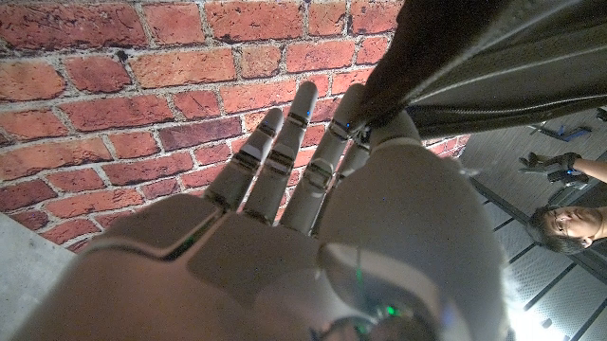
Let me know how far beyond the point at (x=144, y=109) the point at (x=503, y=186) sits along the viewing direction. Measure in cm.
Answer:
About 137.6 cm further away.
What's the distance to the point at (x=536, y=135) from the camera position? Measure in cm.
Answer:
Its depth is about 153.3 cm.
Estimate the camera's range to the point at (x=81, y=221). Measure in cm.
Answer:
About 54.8 cm.
The point at (x=144, y=109) from the point at (x=81, y=221), distance? Measure in cm.
Answer:
Roughly 35.9 cm.
What's the z-distance of the point at (x=70, y=178) from the camera? Measure in cm.
Answer:
Depth: 47.6 cm.
How far does the camera sit from the point at (x=116, y=184)? Measure in cm.
Answer:
I'd say 51.9 cm.
How far into the scene is the point at (x=494, y=143), counting from the camera? Measure in cm.
Answer:
That's 177.5 cm.
